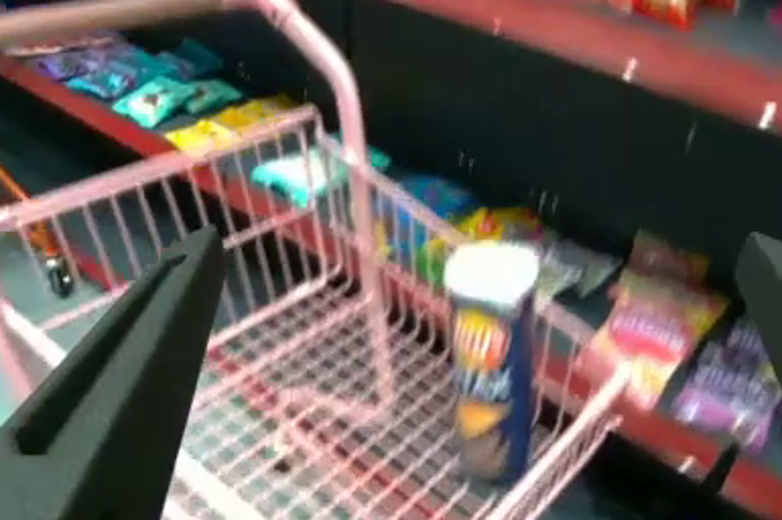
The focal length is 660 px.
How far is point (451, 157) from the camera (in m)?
1.14
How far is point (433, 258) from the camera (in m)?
0.90
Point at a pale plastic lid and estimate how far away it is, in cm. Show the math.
Location: (492, 269)
Opposite edges: (443, 275), (537, 275)
Size in pixels = 537 - 443 = 94 px
True size ~ 6.6 cm
Depth = focal length * true size / size in pixels = 660 * 6.6 / 94 = 46.3 cm
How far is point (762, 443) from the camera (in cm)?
75.6
